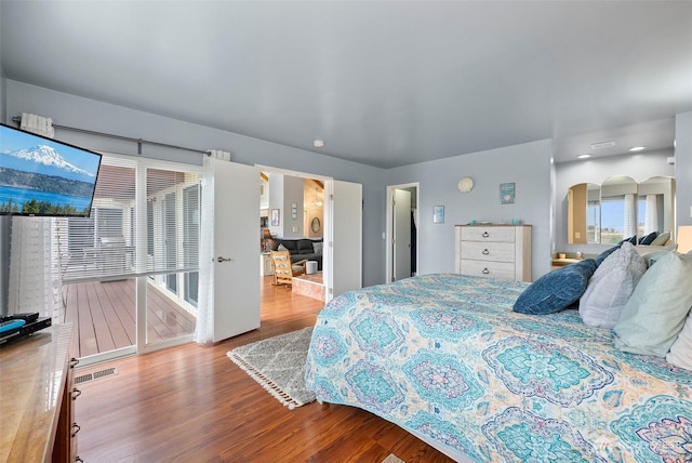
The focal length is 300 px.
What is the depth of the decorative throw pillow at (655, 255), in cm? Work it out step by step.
Edge pixels: (636, 247), (676, 247)
Actual size ~ 24.0 cm
Apparent size = 676 - 636 = 40 px
Distance = focal length * actual size / apparent size = 300 * 24.0 / 40 = 180.0 cm
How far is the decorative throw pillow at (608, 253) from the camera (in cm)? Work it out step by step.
Edge pixels: (596, 266), (623, 241)
Actual size ~ 26.6 cm
Apparent size = sqrt((623 - 596)**2 + (266 - 241)**2) = 37 px
Distance = focal length * actual size / apparent size = 300 * 26.6 / 37 = 215.7 cm
